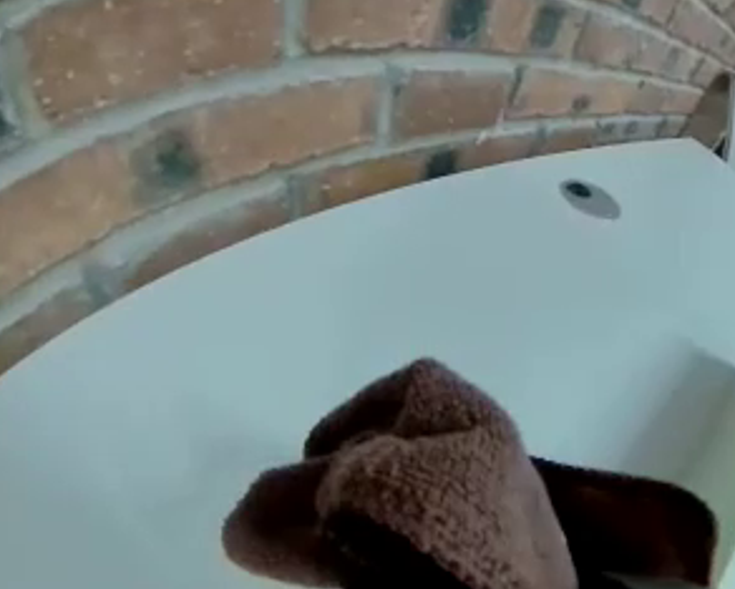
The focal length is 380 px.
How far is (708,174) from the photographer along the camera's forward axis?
0.41m

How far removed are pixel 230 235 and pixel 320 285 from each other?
2.73 inches

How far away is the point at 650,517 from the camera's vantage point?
0.216 ft

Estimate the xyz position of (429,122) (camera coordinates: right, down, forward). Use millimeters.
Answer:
(37, -124, 274)

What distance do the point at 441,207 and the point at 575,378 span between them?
150 mm

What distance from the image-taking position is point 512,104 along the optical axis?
0.991ft

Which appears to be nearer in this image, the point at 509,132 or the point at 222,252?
the point at 222,252

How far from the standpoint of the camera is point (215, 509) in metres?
0.14

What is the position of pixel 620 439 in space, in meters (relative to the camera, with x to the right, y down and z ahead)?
(0.123, 0.071, 0.151)

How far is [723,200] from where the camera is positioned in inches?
14.25

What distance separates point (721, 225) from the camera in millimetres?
312

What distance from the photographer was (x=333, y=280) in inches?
8.61

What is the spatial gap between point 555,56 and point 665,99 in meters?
0.33

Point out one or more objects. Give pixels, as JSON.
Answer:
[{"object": "bunched brown knitted cloth", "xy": [441, 499]}]

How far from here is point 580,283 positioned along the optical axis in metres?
0.23

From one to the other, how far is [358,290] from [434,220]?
8.0 centimetres

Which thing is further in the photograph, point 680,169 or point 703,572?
point 680,169
